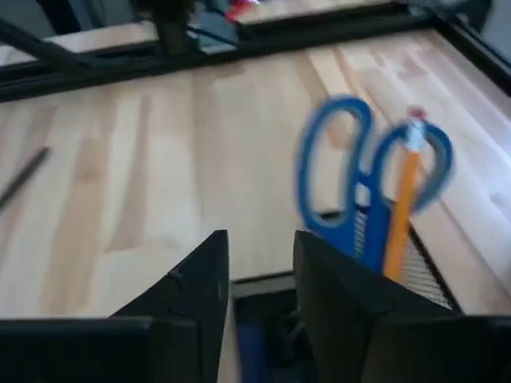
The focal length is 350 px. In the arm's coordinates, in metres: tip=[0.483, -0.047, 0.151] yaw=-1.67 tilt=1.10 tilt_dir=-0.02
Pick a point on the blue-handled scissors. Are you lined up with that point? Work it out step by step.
Blue-handled scissors: at (373, 173)
Going straight down, the gripper lands at: (288, 372)
Gap right in the picture ≈ 0.053 m
Gap up in the picture ≈ 0.063 m
Picture right, in the arm's axes = (cos(yaw), sin(yaw)) = (cos(-1.67), sin(-1.67)) = (-0.099, -0.995)
Picture up, in the arm's axes = (-sin(yaw), cos(yaw)) = (0.995, -0.099)
Move = gap right × picture right + gap up × picture up = 0.053 × (-0.099, -0.995) + 0.063 × (0.995, -0.099) = (0.057, -0.059) m
New position = tip + move = (0.483, -0.047) + (0.057, -0.059) = (0.540, -0.106) m
Distance to move = √(0.057² + (-0.059)²) = 0.082 m
Lined up (within 0.02 m)? 0.082 ≥ 0.02, so no
